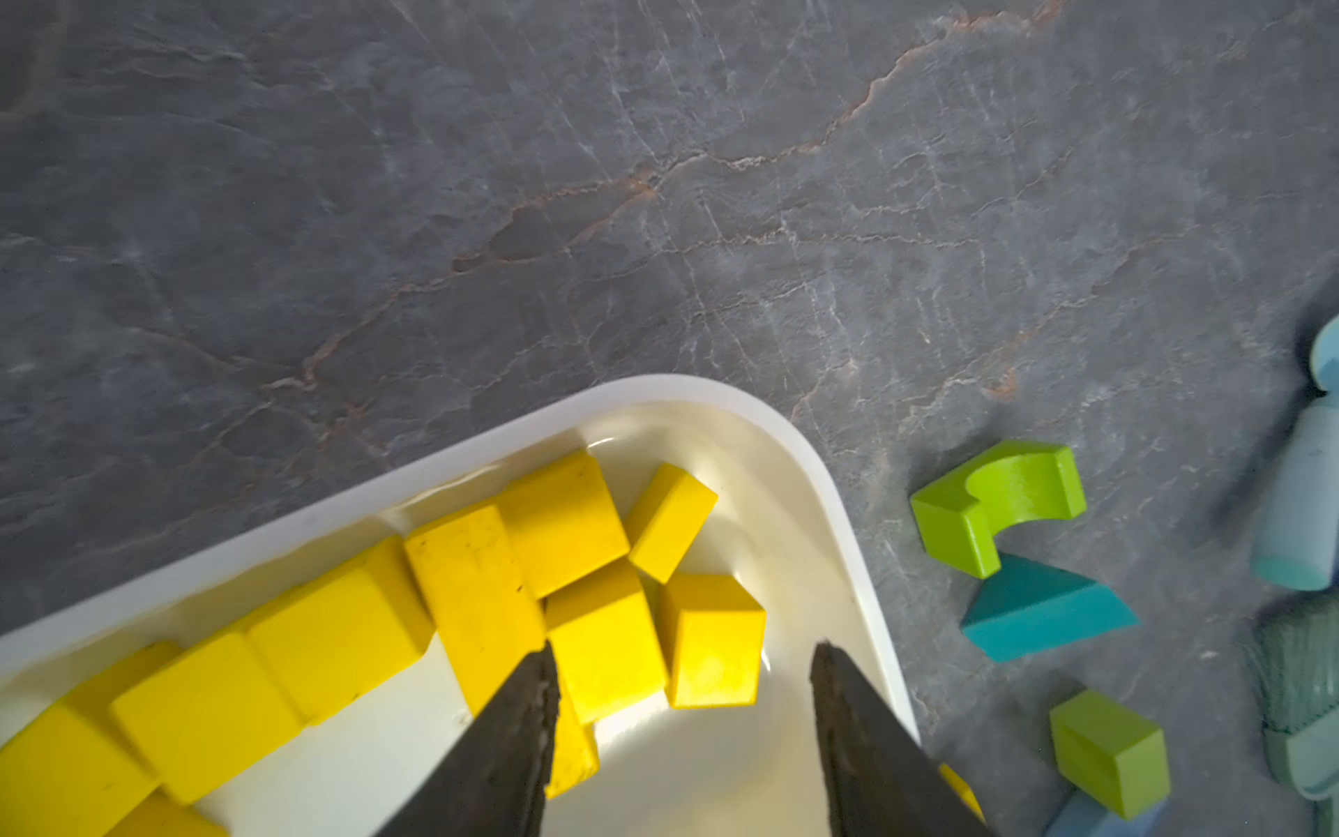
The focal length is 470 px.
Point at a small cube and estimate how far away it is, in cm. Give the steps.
Position in the image: (667, 518)
Endpoints: (636, 566), (693, 477)
Size in pixels = √((693 − 636)² + (566 − 477)²) = 106 px
True size ≈ 3.0 cm
Distance = focal length × true size / size in pixels = 470 × 3.0 / 106 = 13.3 cm
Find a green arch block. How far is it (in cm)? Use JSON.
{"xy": [1011, 486], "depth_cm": 20.0}
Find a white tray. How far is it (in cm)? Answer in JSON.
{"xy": [708, 771], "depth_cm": 17.9}
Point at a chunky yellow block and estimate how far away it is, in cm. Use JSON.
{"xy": [602, 629], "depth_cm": 14.0}
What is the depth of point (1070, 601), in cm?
18.8
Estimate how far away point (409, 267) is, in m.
0.152
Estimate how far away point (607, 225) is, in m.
0.168
